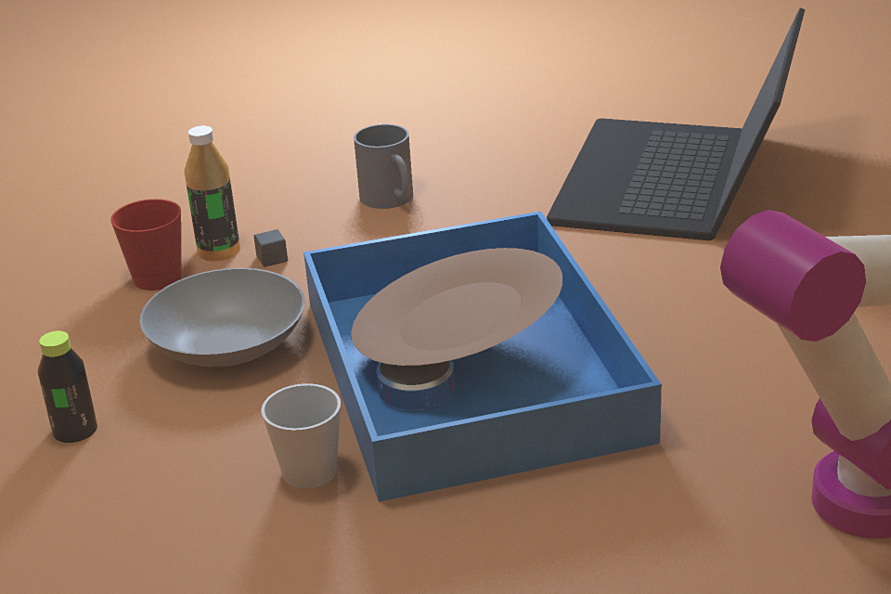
Prompt: The surface at x=763, y=100 is how far from the laptop at x=667, y=168?
Response: 0.17 m

Prompt: What distance separates the surface at x=180, y=583 from the camera?
Response: 1.35 m

Prompt: What's the distance to the can at x=416, y=385 from the camera position?
Response: 1.55 m

Prompt: How far does the cube at x=270, y=248 lie from the point of view of this shot?
Response: 1.85 m

Prompt: If I'm looking through this camera, how far away is the cup at x=150, y=241?
Response: 1.78 m

